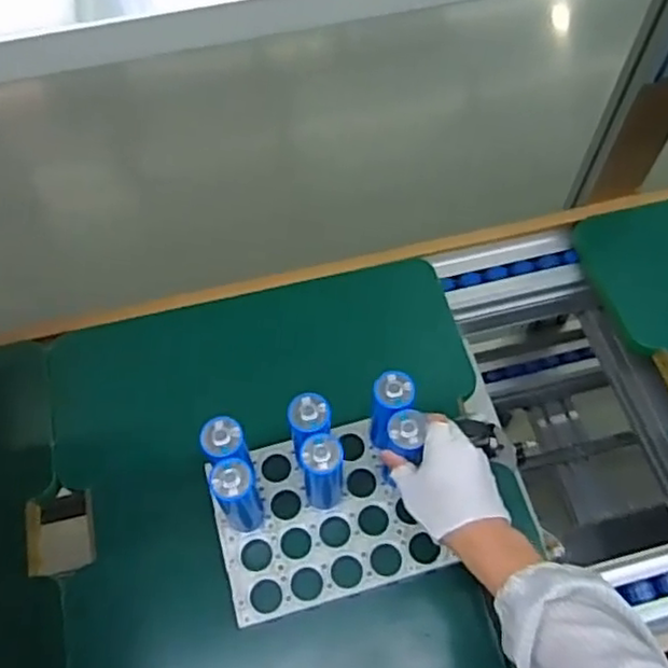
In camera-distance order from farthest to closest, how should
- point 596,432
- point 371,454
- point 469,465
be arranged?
point 596,432, point 371,454, point 469,465

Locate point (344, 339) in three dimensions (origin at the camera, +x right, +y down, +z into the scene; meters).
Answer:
(0.014, 0.008, 0.950)

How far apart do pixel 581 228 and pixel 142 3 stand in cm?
76.8

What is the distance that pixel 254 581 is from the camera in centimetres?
73.3

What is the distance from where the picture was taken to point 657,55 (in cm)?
78.4

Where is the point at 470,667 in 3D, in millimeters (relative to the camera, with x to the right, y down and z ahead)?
(137, 335, 715)

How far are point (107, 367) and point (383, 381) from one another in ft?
1.292

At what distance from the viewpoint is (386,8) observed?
395 millimetres

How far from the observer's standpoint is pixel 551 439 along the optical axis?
134.5 cm

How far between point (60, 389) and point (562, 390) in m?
0.925

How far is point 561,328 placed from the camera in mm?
1353

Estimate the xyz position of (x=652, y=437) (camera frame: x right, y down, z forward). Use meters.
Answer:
(0.447, 0.146, 0.997)

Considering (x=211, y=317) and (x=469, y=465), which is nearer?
(x=469, y=465)

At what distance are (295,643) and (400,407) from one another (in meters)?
0.281

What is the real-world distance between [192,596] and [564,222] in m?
0.697

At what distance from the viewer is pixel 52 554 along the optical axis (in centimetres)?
77.9

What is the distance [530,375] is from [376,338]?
0.512 m

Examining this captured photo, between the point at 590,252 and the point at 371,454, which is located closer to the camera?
the point at 371,454

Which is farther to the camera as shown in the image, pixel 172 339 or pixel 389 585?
pixel 172 339

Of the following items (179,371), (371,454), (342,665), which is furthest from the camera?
(179,371)

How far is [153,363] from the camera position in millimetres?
918

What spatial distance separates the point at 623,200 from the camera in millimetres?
992

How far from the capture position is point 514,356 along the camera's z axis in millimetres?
1324
